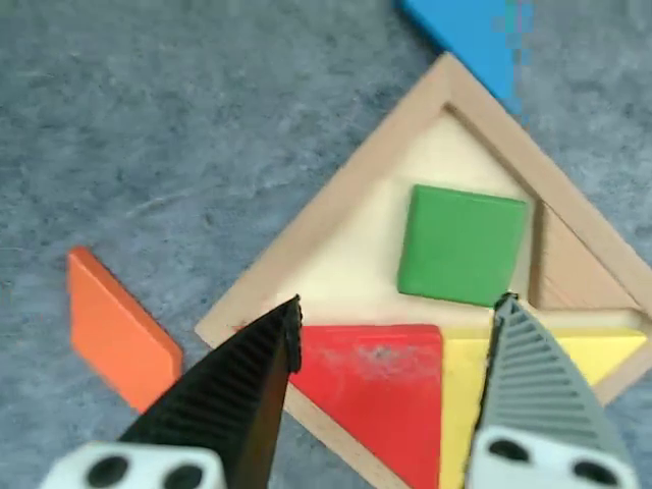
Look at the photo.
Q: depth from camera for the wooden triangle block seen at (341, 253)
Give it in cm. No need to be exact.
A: 16
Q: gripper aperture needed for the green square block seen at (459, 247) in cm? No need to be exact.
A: 4
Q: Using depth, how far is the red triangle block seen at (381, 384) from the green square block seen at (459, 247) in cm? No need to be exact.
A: 5
